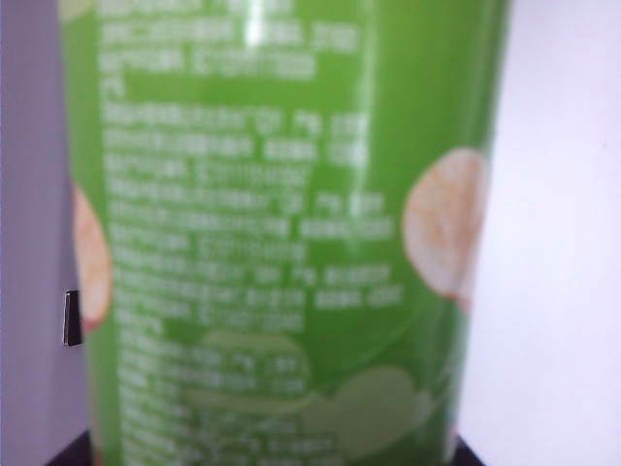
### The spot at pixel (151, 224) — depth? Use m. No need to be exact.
About 0.06 metres

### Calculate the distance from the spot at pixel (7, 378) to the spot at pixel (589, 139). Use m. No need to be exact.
About 0.70 metres

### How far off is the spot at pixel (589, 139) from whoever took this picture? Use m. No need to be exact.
About 0.25 metres

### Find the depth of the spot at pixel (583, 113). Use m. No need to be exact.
About 0.25 metres

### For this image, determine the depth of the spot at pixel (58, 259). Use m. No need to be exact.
About 0.66 metres

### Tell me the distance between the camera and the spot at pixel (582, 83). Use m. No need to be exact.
About 0.25 metres

